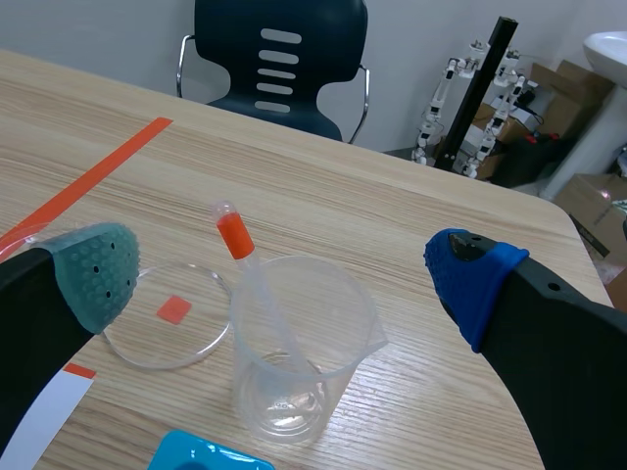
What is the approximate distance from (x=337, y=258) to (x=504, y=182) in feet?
5.89

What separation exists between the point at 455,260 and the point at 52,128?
0.48m

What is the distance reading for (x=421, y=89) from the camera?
161.5 centimetres

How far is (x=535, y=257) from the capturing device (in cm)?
43.1

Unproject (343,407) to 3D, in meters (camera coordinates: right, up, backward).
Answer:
(0.016, -0.120, -0.261)

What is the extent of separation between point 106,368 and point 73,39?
118.7 cm

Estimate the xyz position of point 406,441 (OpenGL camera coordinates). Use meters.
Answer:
(0.058, -0.139, -0.254)

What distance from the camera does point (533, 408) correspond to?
8.0 centimetres

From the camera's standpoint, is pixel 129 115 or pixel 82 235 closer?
pixel 82 235

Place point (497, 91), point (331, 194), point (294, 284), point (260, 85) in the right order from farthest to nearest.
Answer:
point (497, 91) > point (260, 85) > point (331, 194) > point (294, 284)

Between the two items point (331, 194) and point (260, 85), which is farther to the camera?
point (260, 85)

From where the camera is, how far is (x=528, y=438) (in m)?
0.27

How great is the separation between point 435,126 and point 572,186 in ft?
2.22

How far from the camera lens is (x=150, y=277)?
30.6 centimetres

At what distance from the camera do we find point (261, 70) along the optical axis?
1.10 m

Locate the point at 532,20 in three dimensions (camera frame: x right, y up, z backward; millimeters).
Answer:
(860, 862, -1529)

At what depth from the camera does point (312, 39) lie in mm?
1023

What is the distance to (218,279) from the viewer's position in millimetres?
319

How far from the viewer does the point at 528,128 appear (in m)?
1.84

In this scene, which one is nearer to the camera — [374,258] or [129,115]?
[374,258]

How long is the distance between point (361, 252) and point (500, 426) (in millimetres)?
184

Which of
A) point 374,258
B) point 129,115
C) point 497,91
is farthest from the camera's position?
point 497,91

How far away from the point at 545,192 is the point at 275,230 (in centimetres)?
189.2
